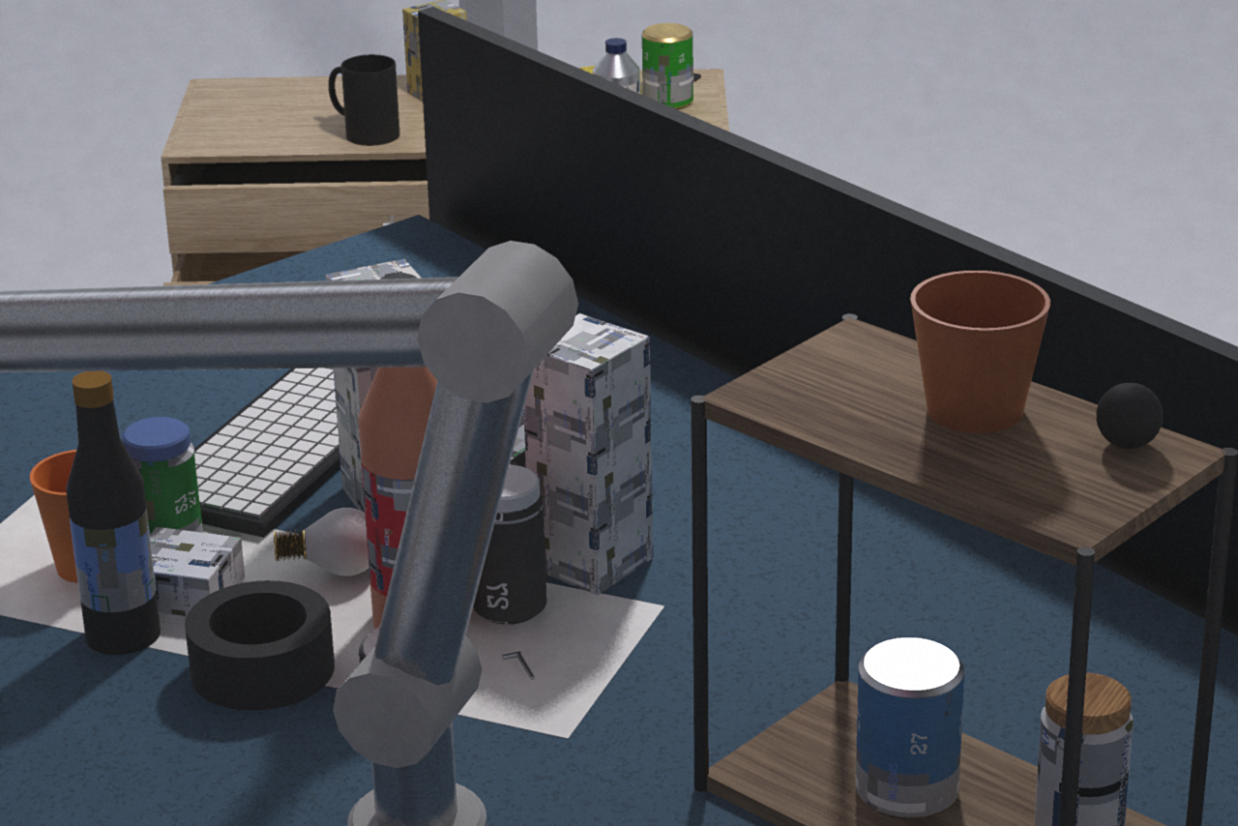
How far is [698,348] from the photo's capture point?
2654mm

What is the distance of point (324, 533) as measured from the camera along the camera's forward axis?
225.0cm

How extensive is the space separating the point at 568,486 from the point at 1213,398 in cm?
51.6

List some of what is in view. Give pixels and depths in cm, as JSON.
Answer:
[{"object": "jar", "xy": [515, 554], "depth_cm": 217.0}, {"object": "box", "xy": [593, 453], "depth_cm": 218.0}]

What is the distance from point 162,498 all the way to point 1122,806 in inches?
33.42

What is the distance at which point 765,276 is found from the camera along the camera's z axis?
8.321 ft

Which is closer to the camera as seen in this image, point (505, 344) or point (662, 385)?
point (505, 344)

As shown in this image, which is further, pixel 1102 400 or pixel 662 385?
pixel 662 385

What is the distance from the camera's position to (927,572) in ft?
7.43

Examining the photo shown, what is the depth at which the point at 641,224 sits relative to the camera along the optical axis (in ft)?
8.74

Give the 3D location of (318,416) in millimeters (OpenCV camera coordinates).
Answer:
(-274, 3, 2495)

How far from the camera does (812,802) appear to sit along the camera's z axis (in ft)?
6.44

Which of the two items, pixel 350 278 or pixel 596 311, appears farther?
pixel 596 311

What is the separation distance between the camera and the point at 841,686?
2.10 meters

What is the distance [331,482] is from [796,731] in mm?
569

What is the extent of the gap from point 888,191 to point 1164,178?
20.62 inches

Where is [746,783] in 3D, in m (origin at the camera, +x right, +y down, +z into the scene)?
(0.092, 0.269, 1.985)

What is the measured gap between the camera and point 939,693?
1.89 m
